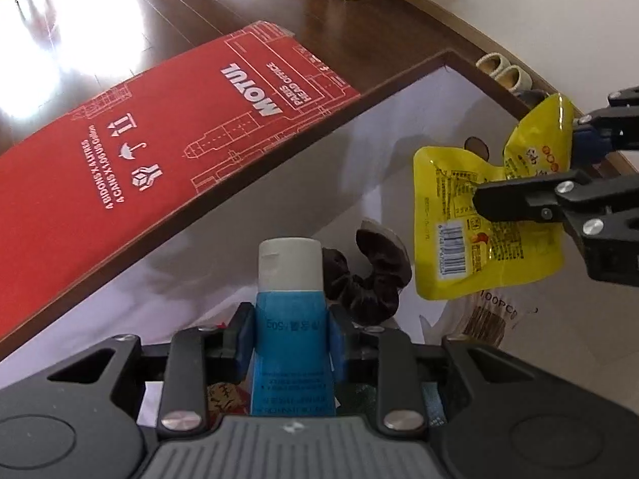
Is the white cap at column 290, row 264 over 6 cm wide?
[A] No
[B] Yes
[A] No
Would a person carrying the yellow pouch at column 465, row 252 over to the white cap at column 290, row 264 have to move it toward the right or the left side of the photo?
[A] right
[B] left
[B] left
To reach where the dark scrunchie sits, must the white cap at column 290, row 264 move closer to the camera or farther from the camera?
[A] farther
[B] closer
[A] farther
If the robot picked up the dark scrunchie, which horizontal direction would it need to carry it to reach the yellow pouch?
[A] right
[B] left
[A] right
